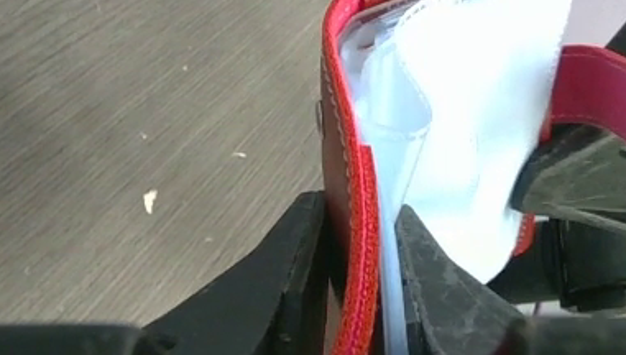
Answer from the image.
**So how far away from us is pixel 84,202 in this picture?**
10.8 in

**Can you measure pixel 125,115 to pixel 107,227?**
1.9 in

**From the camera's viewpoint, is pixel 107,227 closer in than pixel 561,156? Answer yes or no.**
no

